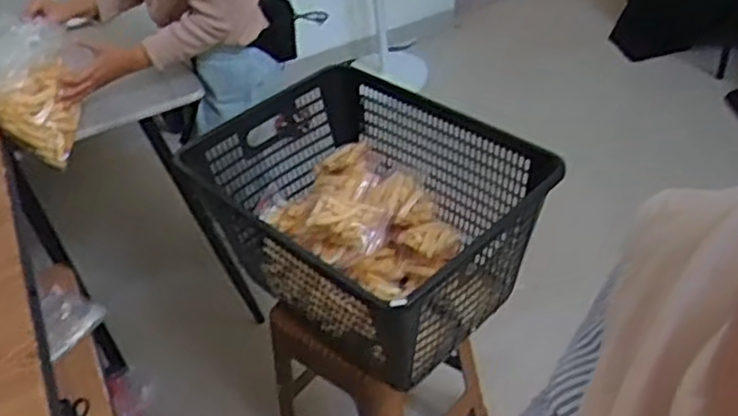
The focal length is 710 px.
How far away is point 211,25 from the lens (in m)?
1.327

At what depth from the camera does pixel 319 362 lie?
127.3 centimetres

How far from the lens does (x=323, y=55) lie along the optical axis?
8.880 feet

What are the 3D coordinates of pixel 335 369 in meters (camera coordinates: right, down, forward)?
(-0.059, 0.284, 1.254)

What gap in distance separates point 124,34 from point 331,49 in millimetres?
1270

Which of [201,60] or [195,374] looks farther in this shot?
[195,374]

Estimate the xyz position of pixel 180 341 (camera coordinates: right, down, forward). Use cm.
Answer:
(-44.7, 31.7, 169.8)

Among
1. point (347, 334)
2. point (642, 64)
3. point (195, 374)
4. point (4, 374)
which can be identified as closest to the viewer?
point (4, 374)

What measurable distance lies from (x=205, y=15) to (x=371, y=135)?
0.386 metres

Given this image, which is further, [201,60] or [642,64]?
[642,64]

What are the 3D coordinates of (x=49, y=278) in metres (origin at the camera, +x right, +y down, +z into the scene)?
(-0.615, 0.135, 1.377)

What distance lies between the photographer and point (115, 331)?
1.582m

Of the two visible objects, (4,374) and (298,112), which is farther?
(298,112)

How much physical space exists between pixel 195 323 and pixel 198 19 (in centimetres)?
76.0

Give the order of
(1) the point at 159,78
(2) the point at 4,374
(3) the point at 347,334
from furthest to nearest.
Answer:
(1) the point at 159,78 > (3) the point at 347,334 > (2) the point at 4,374

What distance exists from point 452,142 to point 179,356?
85.9 centimetres

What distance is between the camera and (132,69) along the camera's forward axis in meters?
1.326

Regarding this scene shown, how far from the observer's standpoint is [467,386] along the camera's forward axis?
158.4 cm

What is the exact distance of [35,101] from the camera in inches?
50.09

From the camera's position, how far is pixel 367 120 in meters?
1.385

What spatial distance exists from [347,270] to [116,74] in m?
0.560

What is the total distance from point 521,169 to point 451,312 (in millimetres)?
271

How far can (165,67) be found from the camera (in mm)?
1385
